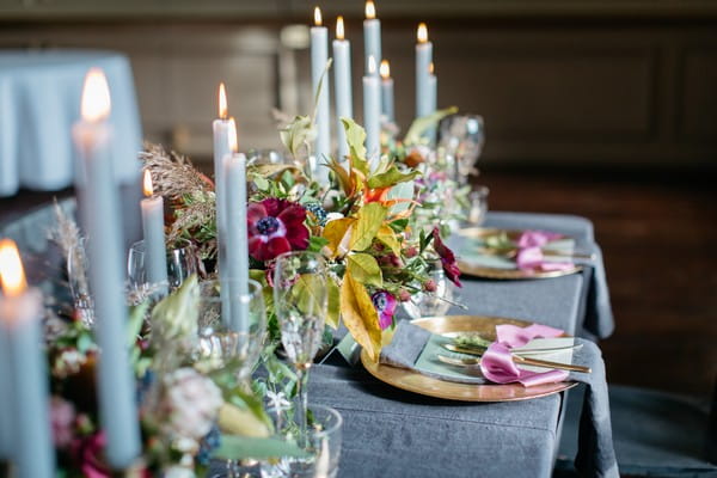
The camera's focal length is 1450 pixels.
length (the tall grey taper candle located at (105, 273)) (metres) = 0.35
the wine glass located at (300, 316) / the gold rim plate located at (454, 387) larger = gold rim plate
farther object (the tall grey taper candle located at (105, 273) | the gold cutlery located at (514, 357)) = gold cutlery
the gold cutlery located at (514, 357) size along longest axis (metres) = 0.20
